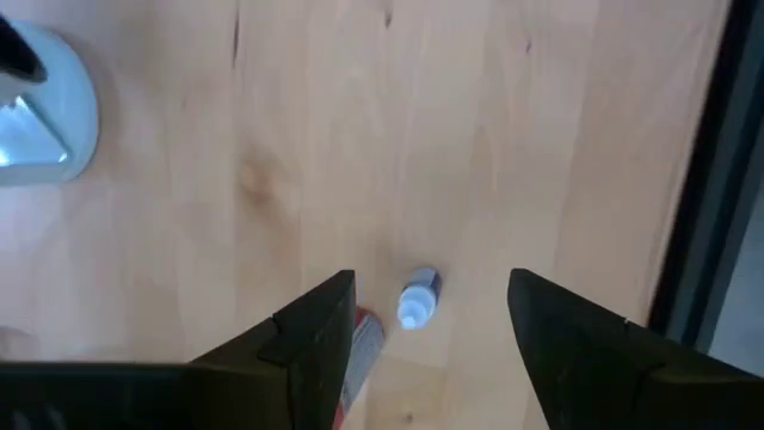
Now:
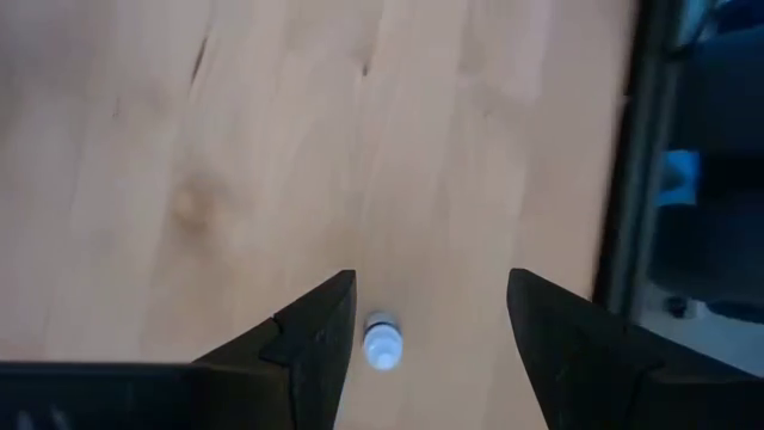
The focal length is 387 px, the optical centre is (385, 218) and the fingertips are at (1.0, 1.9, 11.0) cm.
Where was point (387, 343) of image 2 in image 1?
[414, 306]
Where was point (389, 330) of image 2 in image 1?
[421, 291]
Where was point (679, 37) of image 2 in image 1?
out of view
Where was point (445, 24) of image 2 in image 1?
out of view
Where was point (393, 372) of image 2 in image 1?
[425, 329]
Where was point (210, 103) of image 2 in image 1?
[252, 81]
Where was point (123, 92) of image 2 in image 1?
[183, 84]
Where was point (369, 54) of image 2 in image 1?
[391, 4]
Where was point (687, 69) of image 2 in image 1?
out of view
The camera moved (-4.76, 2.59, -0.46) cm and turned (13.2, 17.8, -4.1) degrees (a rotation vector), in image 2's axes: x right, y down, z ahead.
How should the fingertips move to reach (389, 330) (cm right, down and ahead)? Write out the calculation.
In image 1: (421, 291)
Lens distortion: small
With the camera's turn undone = (421, 291) rotated by (-13.2, -17.8, 4.1) degrees = (288, 391)
Shift in x = 288 - 389 = -101 px
Pixels from centre = 288 - 385 = -97 px
Depth = (focal length × move right - pixels from centre × move ahead) / shift = (387 × (-4.76) - (-97) × (-0.46)) / (-101) = (-1842.12 - 44.62) / (-101) = -1886.74 / (-101) = 18.7 cm
Right of the camera = (x - centre x) × depth / focal length = (389 - 385) × 18.7 / 387 = 0.2 cm
Down from the camera = (y - centre y) × depth / focal length = (330 - 218) × 18.7 / 387 = 5.4 cm
From the fingertips = (right, down, depth) - fingertips = (0.2, 5.4, 18.7) - (1.0, 1.9, 11.0) = (-0.8, 3.5, 7.7) cm
Would closing now pinch that exact spot? no
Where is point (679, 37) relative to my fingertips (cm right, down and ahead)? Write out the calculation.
In image 1: out of view, so can't triangulate
Depth by eye ≈ 22.4 cm
Right of the camera ≈ 17.3 cm
Down from the camera ≈ -10.6 cm
From the fingertips = (right, down, depth) - fingertips = (17.3, -10.6, 22.4) - (1.0, 1.9, 11.0) = (16.3, -12.5, 11.4) cm
Would closing now pinch that exact spot? no
